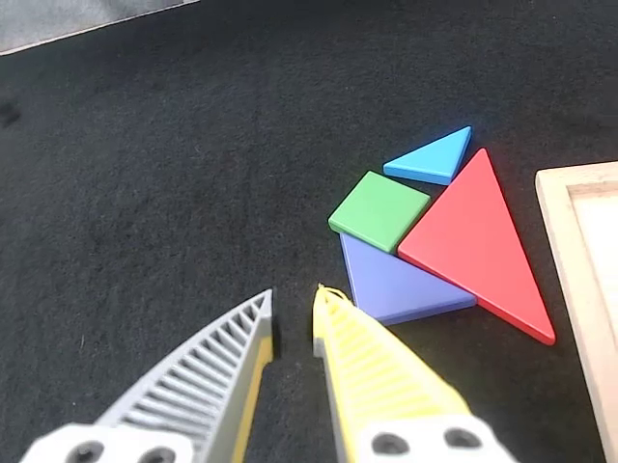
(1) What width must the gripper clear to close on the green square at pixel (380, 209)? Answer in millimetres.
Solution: approx. 34 millimetres
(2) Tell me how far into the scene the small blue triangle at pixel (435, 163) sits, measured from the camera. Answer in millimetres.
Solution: approx. 215 millimetres
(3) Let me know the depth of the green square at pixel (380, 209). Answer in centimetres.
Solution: approx. 20.5 centimetres
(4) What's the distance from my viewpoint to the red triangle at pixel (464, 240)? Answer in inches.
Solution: approx. 7.4 inches
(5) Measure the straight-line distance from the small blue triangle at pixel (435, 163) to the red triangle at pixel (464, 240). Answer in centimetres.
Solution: approx. 4.6 centimetres
